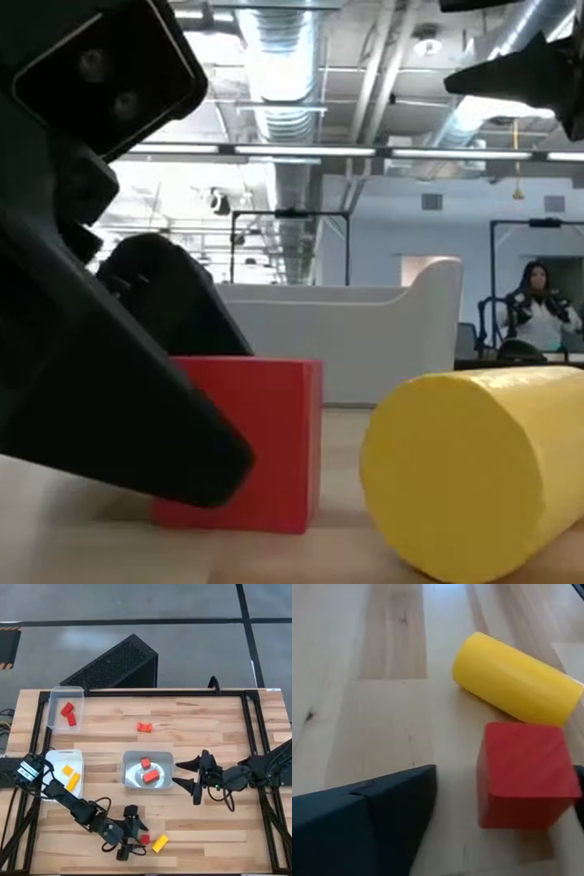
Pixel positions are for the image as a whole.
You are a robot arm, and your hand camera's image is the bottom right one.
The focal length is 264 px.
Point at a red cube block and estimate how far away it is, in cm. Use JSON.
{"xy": [526, 775], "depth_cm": 8.4}
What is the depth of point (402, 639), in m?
0.17
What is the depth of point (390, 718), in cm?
13.0
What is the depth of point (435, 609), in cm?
19.6
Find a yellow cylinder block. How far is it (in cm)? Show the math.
Pixel: (516, 680)
Endpoints: (458, 652), (571, 712)
Size in pixels = sqrt((571 - 458)^2 + (712 - 652)^2) = 128 px
True size ≈ 6.0 cm
Depth = focal length * true size / size in pixels = 264 * 6.0 / 128 = 12.4 cm
